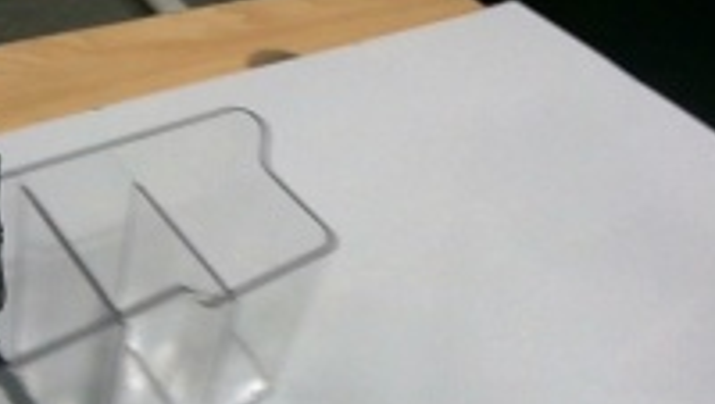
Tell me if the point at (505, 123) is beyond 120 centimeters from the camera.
No.
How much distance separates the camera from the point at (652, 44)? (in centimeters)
122.5
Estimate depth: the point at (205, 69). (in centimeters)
49.7
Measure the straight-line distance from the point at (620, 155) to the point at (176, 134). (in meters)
0.359
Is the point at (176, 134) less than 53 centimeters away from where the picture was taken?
Yes.
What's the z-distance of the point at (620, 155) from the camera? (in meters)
0.531
